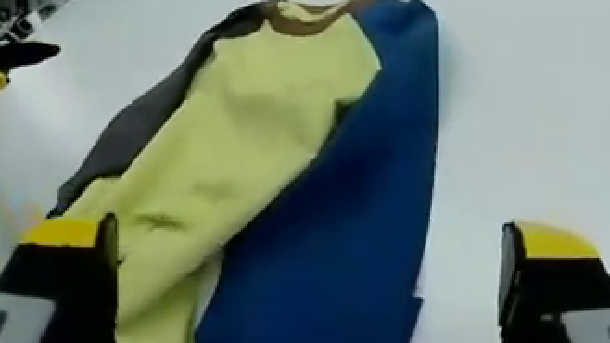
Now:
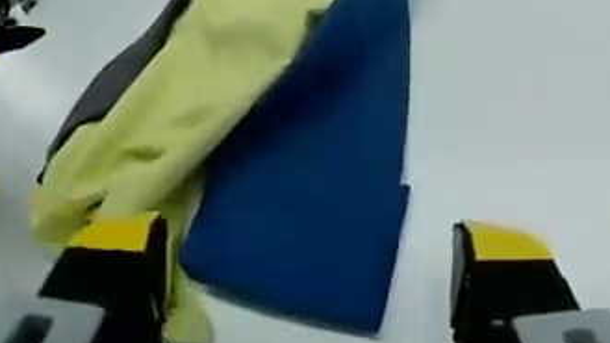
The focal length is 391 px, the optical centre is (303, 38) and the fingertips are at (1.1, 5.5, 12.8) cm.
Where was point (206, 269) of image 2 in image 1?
out of view
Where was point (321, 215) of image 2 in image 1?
[337, 317]
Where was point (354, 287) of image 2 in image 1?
out of view
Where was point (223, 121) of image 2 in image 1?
[244, 205]
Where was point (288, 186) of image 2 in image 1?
[306, 283]
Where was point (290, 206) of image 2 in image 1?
[307, 304]
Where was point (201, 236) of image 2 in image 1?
[216, 319]
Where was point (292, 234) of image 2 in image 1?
[307, 332]
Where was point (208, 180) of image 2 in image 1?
[225, 261]
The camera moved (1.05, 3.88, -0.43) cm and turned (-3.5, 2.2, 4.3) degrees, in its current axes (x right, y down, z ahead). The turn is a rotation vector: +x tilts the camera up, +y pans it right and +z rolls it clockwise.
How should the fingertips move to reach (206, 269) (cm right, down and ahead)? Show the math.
In image 1: out of view, so can't triangulate
Depth ≈ 14.8 cm
Right of the camera ≈ -4.3 cm
Down from the camera ≈ 10.2 cm
From the fingertips = (right, down, depth) − fingertips = (-4.3, 10.2, 14.8) − (1.1, 5.5, 12.8) = (-5.4, 4.7, 2.0) cm
If I closed now, would that point be between the fingertips? no
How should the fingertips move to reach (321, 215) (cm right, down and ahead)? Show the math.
In image 1: (337, 317)
Lens distortion: too large to triangulate
Depth ≈ 15.5 cm
Right of the camera ≈ 0.8 cm
Down from the camera ≈ 7.6 cm
From the fingertips = (right, down, depth) − fingertips = (0.8, 7.6, 15.5) − (1.1, 5.5, 12.8) = (-0.3, 2.1, 2.7) cm
If I closed now, would that point be between the fingertips? no
